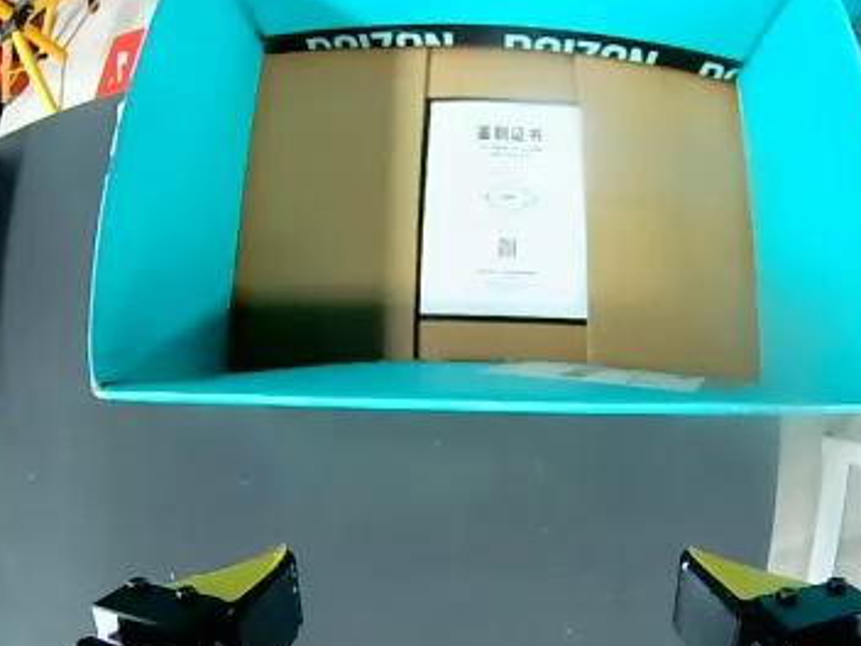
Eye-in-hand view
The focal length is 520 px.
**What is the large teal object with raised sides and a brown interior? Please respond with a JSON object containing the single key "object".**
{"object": "open box"}

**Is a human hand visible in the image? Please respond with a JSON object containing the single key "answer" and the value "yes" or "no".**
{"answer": "no"}

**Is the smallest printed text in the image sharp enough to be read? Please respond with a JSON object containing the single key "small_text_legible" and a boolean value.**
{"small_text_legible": false}

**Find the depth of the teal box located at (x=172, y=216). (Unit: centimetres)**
25.2 centimetres

